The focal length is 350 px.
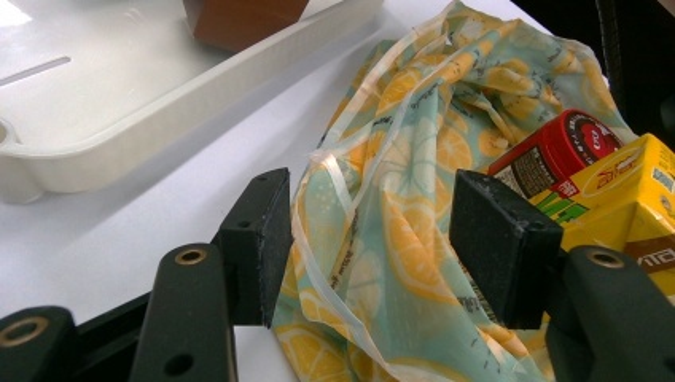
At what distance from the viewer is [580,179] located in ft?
0.57

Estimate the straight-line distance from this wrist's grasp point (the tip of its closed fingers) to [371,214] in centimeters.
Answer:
2.6

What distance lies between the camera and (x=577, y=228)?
0.14m

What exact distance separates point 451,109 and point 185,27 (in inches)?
8.32

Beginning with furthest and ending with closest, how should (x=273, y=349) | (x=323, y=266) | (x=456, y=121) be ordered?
(x=456, y=121) → (x=273, y=349) → (x=323, y=266)

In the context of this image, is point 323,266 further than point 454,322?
Yes

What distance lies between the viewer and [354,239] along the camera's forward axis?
140mm

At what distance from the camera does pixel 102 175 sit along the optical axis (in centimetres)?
14.5

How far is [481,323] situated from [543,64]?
0.24 meters

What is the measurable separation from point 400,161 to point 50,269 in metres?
0.15

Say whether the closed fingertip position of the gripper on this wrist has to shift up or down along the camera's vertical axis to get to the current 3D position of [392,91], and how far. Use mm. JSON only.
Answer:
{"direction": "up", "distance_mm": 57}

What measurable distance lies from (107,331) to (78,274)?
3.89 inches

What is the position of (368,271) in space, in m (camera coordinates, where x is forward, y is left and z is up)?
(0.127, -0.011, -0.029)

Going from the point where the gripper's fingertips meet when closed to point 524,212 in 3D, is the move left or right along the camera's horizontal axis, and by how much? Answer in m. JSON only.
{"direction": "right", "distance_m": 0.032}

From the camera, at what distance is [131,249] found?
14.9 cm

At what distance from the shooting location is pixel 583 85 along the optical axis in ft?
0.90

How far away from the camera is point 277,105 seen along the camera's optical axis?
220 mm

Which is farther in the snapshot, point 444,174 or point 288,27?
point 444,174

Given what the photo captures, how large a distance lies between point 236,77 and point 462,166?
0.568 feet

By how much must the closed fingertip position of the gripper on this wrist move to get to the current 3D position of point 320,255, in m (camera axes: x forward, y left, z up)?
(0.016, 0.016, -0.022)

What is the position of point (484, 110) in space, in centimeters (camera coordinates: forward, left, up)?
(30.3, -12.9, 7.1)

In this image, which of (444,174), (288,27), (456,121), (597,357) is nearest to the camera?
(597,357)

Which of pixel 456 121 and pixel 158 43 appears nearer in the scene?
pixel 158 43

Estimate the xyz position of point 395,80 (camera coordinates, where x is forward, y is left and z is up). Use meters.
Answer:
(0.199, -0.033, 0.064)

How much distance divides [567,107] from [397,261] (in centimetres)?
25.6

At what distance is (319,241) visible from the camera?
0.426ft

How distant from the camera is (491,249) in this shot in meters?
0.08
